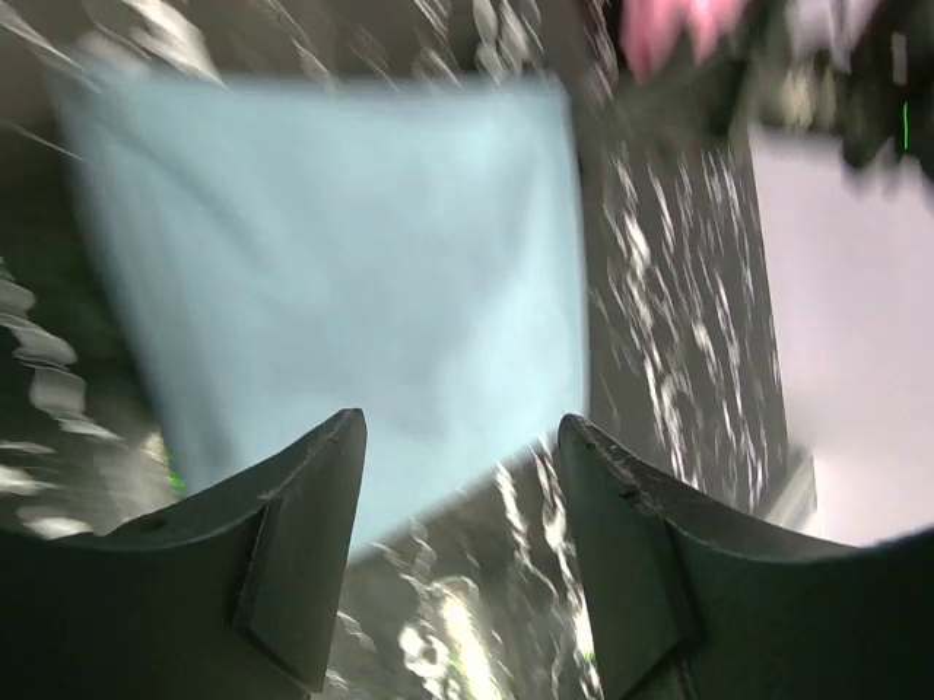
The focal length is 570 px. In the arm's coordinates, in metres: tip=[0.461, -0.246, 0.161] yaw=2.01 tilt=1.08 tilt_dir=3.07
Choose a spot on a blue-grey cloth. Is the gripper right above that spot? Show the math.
Blue-grey cloth: pixel (315, 251)
Going straight down, the gripper lands at: (243, 398)
Gap right in the picture ~ 0.033 m
Gap up in the picture ~ 0.072 m
Picture right, in the arm's axes = (cos(yaw), sin(yaw)) = (cos(2.01), sin(2.01)) = (-0.425, 0.905)
Picture up, in the arm's axes = (-sin(yaw), cos(yaw)) = (-0.905, -0.425)
Move = gap right * picture right + gap up * picture up = 0.033 * (-0.425, 0.905) + 0.072 * (-0.905, -0.425) = (-0.079, -0.001) m
Target = tip + move = (0.461, -0.246) + (-0.079, -0.001) = (0.382, -0.247) m
Length of the move = sqrt((-0.079)**2 + (-0.001)**2) = 0.079 m
Lined up (within 0.02 m)? 0.079 >= 0.02, so no
